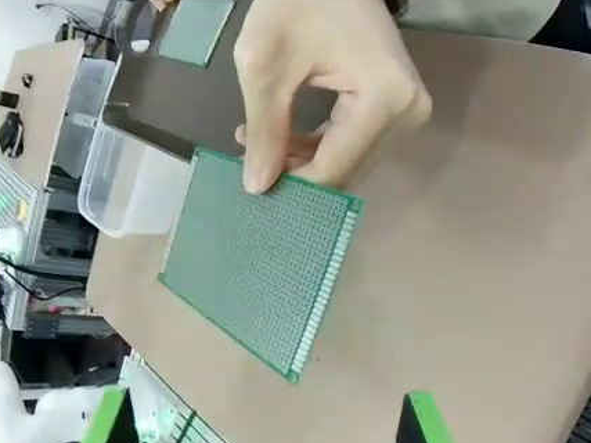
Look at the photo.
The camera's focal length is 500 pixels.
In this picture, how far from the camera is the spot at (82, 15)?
287cm
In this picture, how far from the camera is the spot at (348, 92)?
23cm
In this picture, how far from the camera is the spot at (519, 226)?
45cm
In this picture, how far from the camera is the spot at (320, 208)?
22cm
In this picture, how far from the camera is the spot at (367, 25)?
22cm
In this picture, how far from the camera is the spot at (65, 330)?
196cm
